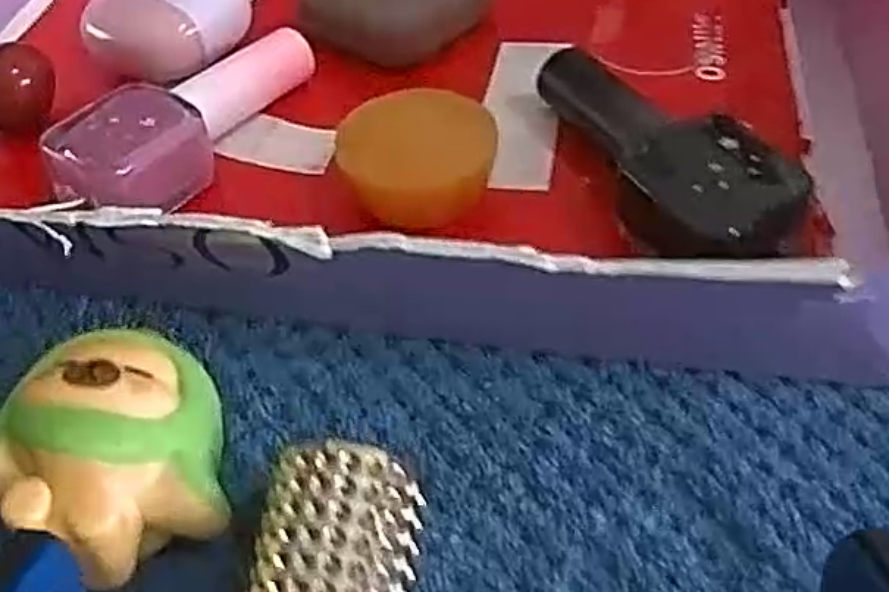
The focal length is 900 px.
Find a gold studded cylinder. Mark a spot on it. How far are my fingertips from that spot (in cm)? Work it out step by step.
Where the fingertips would meet: at (456, 527), depth ≈ 12.9 cm
Gold studded cylinder: at (338, 554), depth ≈ 12.9 cm
Forward = object depth - fingertip depth = 12.9 - 12.9 = 0.0 cm
Right of the fingertips ≈ -1.7 cm
Down from the fingertips ≈ 0.4 cm
Straight-line distance = √(forward² + right² + down²) = √(0.0² + (-1.7)² + 0.4²) = 1.7 cm
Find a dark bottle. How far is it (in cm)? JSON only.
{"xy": [684, 157], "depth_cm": 18.7}
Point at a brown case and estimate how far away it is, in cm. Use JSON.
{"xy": [397, 6], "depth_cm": 24.6}
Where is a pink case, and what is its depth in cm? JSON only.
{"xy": [165, 18], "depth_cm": 24.3}
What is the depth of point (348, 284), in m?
0.166
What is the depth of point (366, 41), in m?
0.247
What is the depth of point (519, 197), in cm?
21.2
